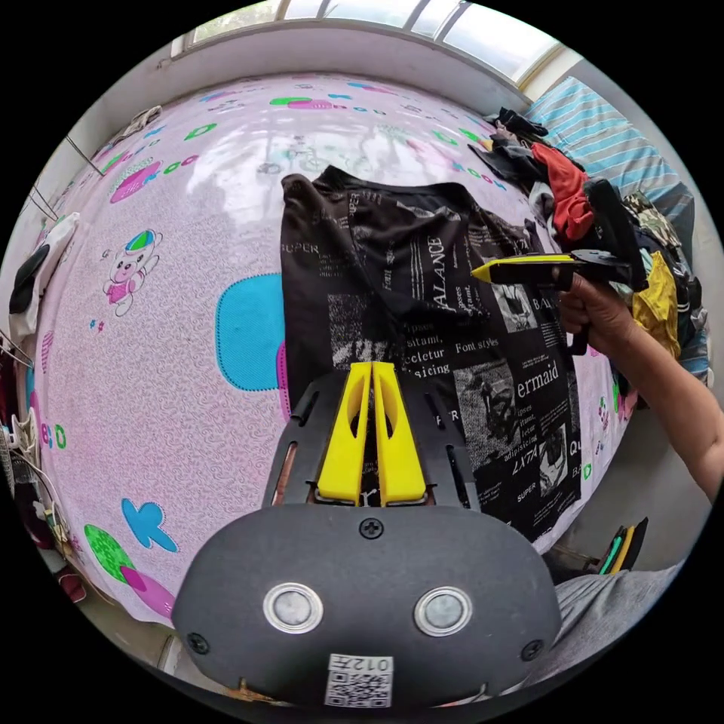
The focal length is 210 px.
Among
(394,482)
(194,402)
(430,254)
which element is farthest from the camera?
(430,254)

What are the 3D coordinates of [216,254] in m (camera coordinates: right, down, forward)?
(-0.170, -0.131, 0.188)

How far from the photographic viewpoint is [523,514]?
227 millimetres

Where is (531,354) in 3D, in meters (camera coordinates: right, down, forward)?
(0.260, -0.021, 0.268)

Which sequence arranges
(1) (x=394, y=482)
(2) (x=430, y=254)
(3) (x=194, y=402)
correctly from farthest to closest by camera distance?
(2) (x=430, y=254) → (3) (x=194, y=402) → (1) (x=394, y=482)

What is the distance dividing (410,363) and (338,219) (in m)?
0.193

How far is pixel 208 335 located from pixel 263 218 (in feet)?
0.522

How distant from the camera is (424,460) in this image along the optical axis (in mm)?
70

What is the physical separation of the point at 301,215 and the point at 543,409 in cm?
43.8

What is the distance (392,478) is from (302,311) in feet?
0.570

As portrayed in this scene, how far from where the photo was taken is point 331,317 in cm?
20.0

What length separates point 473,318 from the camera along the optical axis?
0.764 ft

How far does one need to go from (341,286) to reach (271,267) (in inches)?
3.24

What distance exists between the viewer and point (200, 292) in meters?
0.181

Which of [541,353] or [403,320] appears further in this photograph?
[541,353]

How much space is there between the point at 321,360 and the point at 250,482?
0.139 metres

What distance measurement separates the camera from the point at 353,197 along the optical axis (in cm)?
22.6

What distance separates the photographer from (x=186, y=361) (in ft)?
0.560

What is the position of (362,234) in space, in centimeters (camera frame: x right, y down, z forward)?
(-0.1, -15.8, 22.3)

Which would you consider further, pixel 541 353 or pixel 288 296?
pixel 541 353

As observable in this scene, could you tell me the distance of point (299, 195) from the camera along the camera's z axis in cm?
20.3

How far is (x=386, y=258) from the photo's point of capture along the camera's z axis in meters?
0.225

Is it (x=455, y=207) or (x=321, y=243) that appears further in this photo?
(x=455, y=207)
